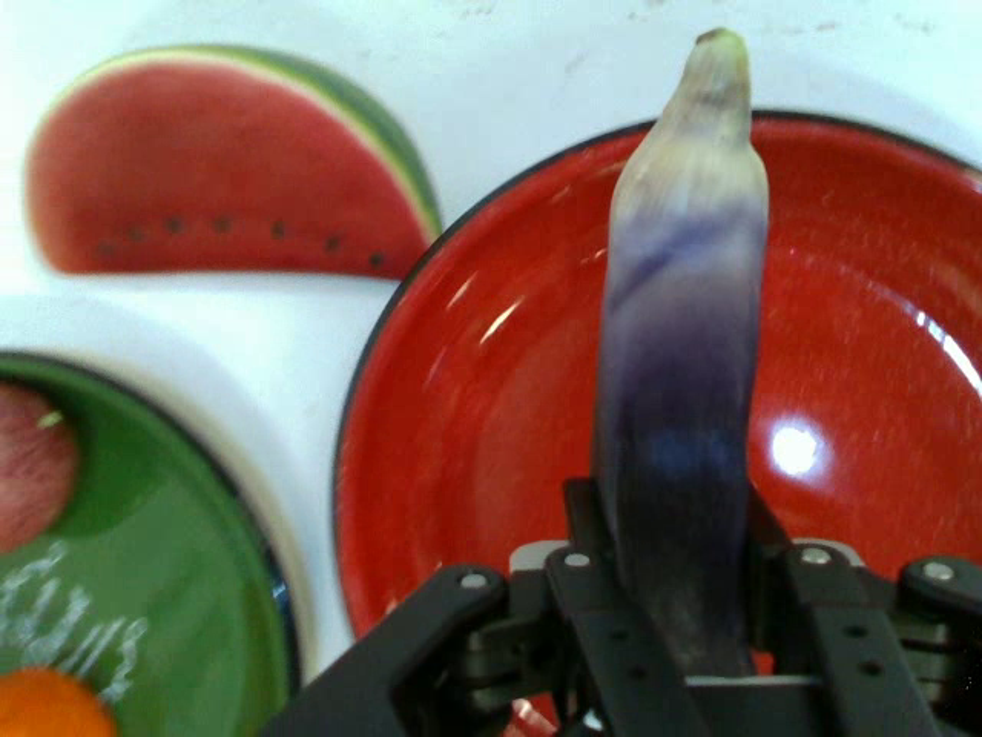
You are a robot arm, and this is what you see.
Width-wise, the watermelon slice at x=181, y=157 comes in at 7.9 centimeters.
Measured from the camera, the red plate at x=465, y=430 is 32.0 centimeters away.
